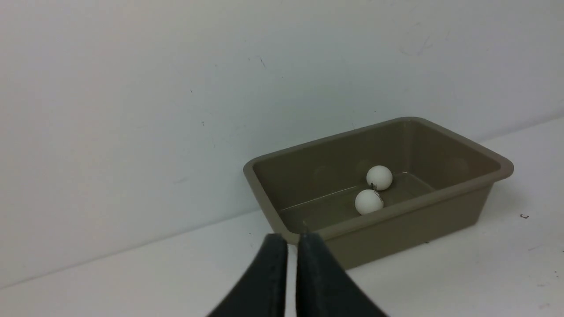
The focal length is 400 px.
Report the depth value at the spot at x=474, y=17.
~629 mm
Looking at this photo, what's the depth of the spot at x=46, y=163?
~504 mm
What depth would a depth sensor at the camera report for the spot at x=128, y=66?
~489 mm
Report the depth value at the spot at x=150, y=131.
~533 mm
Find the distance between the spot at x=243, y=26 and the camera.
~516 mm
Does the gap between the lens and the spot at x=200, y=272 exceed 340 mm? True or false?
true
